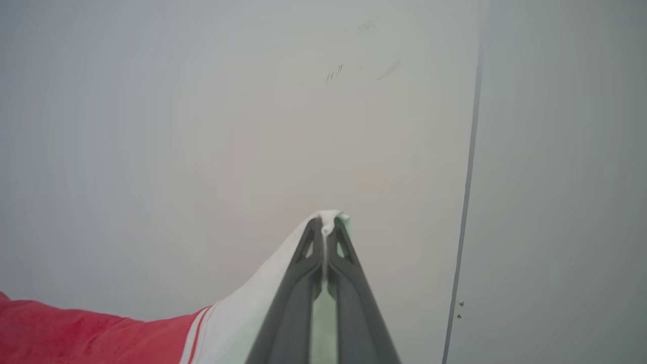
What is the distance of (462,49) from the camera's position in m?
0.42

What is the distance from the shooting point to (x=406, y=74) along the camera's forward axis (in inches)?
17.04
